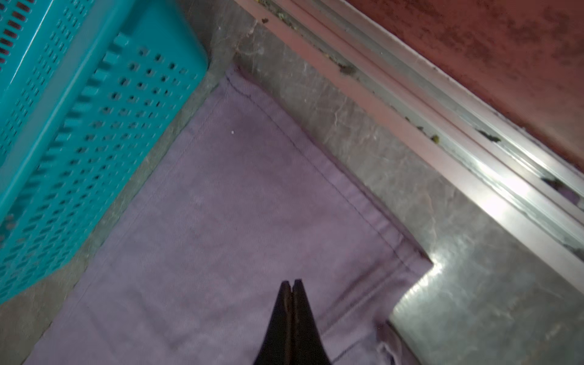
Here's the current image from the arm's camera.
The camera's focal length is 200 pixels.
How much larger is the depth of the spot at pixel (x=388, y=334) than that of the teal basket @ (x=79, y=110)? 4.7 cm
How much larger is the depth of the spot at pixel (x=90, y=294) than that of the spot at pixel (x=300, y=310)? 16.2 cm
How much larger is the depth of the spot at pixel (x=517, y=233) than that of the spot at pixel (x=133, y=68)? 2.1 cm
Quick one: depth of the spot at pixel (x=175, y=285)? 20.7 cm
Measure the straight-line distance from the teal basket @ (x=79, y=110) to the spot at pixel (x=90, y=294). 23.1 cm
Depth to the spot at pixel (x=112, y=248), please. 22.5 cm
